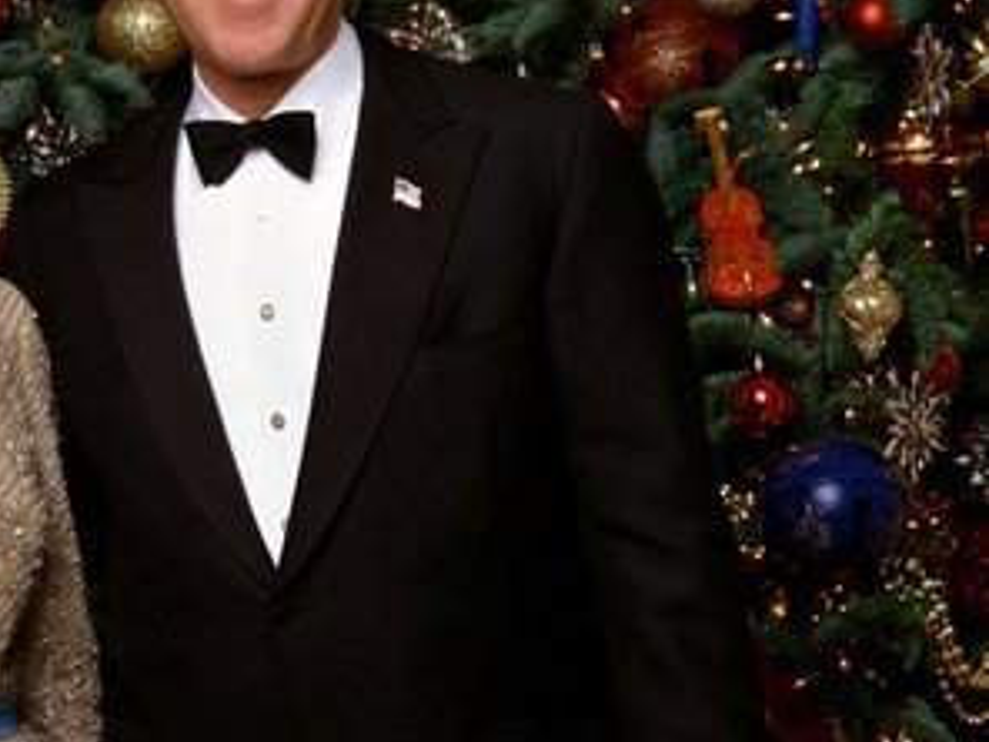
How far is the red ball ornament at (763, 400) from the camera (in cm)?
343.4
